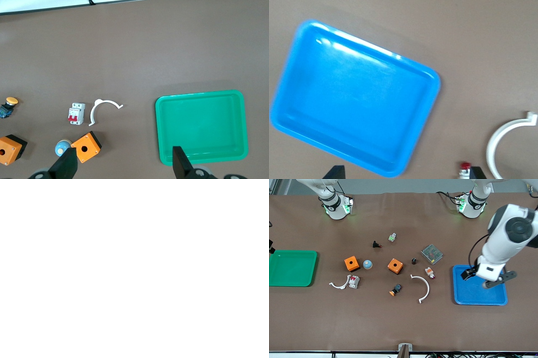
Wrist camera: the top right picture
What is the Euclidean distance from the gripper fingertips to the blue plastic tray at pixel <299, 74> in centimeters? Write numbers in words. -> forty-four centimetres
